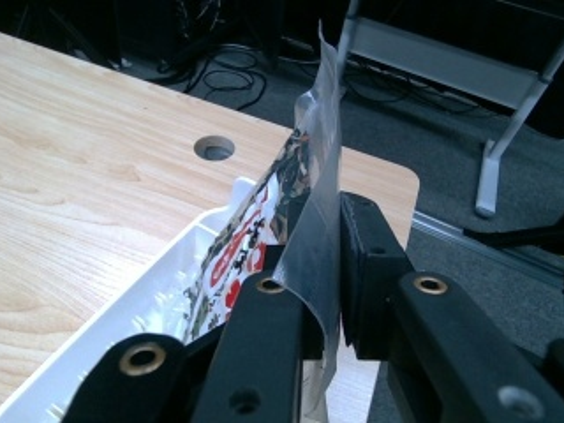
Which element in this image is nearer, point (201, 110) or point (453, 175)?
point (201, 110)

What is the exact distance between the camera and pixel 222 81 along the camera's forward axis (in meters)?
1.710

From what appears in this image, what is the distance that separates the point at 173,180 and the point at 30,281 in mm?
164

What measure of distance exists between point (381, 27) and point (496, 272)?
3.191 feet

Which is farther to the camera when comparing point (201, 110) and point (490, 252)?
point (490, 252)

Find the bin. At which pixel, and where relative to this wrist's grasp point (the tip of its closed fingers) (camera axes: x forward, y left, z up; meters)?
(124,309), offset (0.172, 0.128, -0.065)

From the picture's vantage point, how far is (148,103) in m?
0.519

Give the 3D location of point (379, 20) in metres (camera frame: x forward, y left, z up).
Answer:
(1.555, -0.403, 0.787)

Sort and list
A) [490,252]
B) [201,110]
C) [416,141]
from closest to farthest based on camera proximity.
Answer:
1. [201,110]
2. [490,252]
3. [416,141]

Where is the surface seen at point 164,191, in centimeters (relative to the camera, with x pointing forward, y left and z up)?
(41.5, 12.5, 2.2)

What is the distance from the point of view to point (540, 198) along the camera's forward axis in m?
1.413

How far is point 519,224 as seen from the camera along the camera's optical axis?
4.281 feet

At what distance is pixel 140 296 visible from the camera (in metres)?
0.295

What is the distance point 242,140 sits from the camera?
19.20 inches

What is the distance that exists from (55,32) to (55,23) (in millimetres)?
30

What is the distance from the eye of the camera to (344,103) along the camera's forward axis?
1.706 meters

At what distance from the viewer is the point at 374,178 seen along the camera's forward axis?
18.31 inches

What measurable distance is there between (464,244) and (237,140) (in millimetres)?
1004
